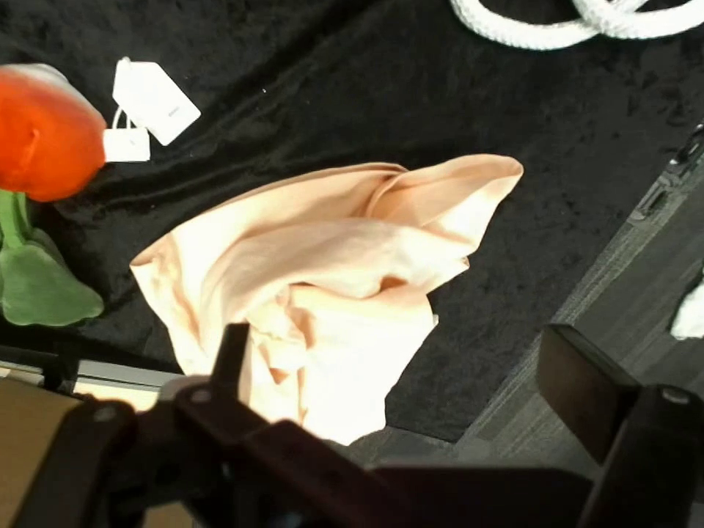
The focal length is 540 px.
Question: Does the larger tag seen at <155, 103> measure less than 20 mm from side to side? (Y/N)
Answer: N.

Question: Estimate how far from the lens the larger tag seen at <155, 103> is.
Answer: About 343 mm.

